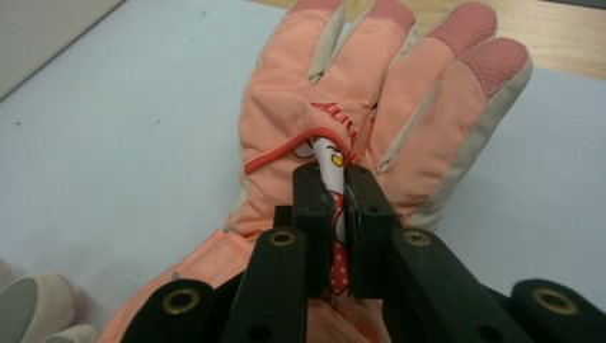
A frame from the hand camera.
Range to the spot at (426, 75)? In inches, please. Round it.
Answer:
4 inches
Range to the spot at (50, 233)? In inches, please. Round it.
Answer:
7 inches
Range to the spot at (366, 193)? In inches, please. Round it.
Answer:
3 inches
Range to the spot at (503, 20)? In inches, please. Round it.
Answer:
9 inches
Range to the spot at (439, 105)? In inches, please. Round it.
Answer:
4 inches
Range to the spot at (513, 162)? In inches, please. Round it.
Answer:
6 inches
